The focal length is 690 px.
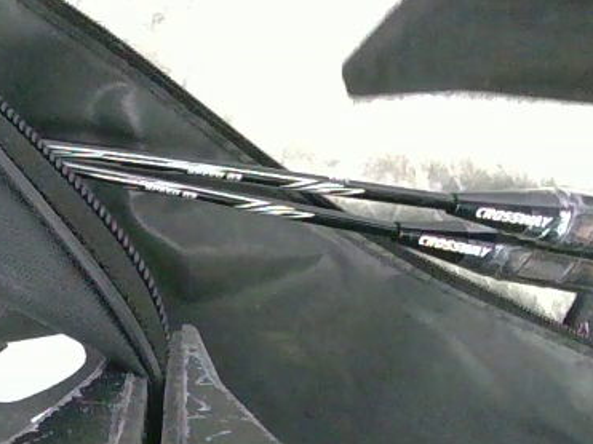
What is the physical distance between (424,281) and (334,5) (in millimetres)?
127

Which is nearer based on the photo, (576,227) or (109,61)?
(109,61)

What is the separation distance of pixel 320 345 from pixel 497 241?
0.092m

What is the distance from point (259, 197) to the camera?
0.955 ft

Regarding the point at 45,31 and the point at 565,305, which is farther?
the point at 565,305

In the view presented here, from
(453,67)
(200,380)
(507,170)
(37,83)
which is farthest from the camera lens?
(507,170)

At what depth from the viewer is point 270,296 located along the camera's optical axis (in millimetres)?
295

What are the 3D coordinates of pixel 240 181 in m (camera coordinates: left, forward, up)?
(0.024, 0.287, 0.017)

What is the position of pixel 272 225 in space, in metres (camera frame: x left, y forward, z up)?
(0.011, 0.294, -0.002)

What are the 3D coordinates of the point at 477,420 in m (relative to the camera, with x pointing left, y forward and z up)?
(-0.080, 0.321, -0.090)

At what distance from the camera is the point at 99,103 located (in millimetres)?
263

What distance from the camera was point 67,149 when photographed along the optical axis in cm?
25.6

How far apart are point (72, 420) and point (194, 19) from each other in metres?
0.223

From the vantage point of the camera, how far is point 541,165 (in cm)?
35.5

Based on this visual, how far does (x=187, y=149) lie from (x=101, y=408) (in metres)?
0.197

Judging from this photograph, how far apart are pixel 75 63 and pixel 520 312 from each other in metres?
0.225

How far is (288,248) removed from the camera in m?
0.298

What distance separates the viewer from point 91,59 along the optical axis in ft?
0.860

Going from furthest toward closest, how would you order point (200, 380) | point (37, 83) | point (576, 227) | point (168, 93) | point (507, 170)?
point (507, 170), point (576, 227), point (168, 93), point (37, 83), point (200, 380)

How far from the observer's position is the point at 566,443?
325mm

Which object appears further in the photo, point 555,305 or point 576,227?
point 555,305

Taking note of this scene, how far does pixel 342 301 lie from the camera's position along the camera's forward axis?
307 mm

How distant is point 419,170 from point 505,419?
119 millimetres
